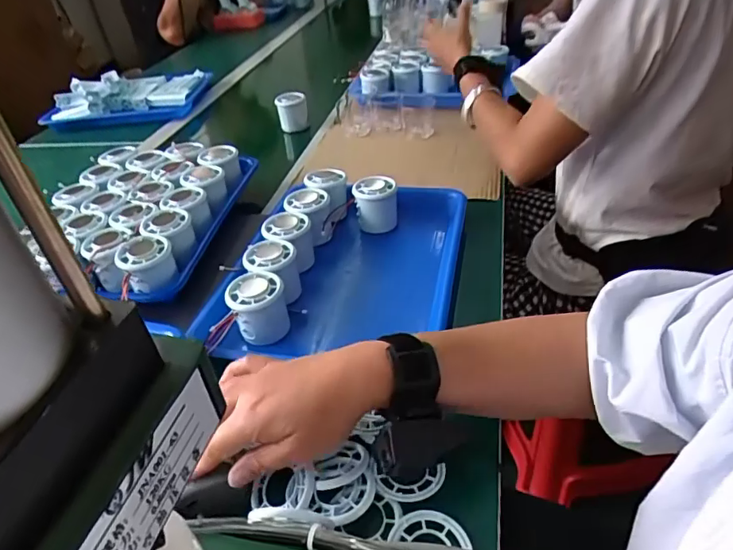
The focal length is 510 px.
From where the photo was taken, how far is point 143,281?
544 mm

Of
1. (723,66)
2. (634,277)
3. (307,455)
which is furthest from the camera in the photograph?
(723,66)

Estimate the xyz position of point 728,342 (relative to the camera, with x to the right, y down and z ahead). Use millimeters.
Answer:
(197, 37, 279)

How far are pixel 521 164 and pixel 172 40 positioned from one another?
53.16 inches

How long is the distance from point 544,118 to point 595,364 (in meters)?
0.39

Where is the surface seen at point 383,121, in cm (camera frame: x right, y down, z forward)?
(3.4, -30.6, 101.9)

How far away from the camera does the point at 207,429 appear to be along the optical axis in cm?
18.1

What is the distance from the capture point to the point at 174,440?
163mm

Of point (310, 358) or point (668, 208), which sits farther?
point (668, 208)

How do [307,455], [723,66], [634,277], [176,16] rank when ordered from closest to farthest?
[307,455]
[634,277]
[723,66]
[176,16]

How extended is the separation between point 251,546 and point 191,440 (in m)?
0.19

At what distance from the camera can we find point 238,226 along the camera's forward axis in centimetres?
81.0

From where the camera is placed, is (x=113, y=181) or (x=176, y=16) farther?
(x=176, y=16)

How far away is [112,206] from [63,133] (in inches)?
24.44

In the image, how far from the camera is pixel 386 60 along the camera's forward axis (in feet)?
3.69

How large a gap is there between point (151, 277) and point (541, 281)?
1.965 feet

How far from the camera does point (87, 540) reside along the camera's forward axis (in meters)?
0.13

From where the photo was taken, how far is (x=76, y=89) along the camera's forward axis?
113.5 centimetres

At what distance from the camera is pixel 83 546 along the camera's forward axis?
0.424ft

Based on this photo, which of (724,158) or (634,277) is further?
(724,158)

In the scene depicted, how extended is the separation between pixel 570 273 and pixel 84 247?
0.68 meters

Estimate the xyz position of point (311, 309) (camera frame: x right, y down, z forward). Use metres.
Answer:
(-0.061, 0.038, 0.570)

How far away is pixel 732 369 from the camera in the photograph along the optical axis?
0.28m
